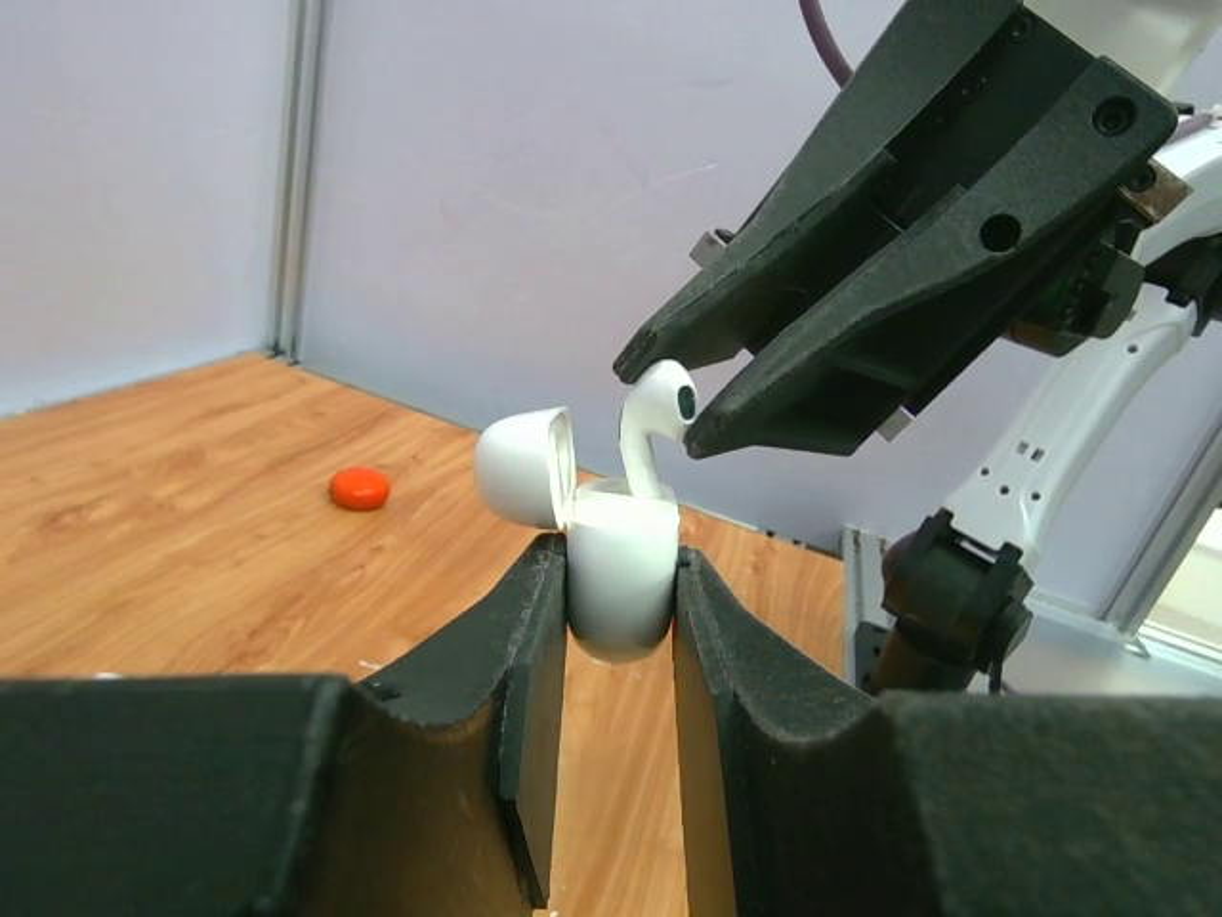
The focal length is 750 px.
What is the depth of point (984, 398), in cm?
76.7
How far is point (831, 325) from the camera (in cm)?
14.5
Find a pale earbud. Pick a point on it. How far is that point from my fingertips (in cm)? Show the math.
Where the fingertips would meet: at (619, 558), depth ≈ 14.9 cm
Pale earbud: at (659, 405), depth ≈ 14.0 cm
Ahead = object depth - fingertip depth = 14.0 - 14.9 = -0.9 cm
Right of the fingertips ≈ 0.8 cm
Down from the fingertips ≈ -3.0 cm
Distance = √(ahead² + right² + down²) = √((-0.9)² + 0.8² + (-3.0)²) = 3.2 cm
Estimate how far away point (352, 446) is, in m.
0.721
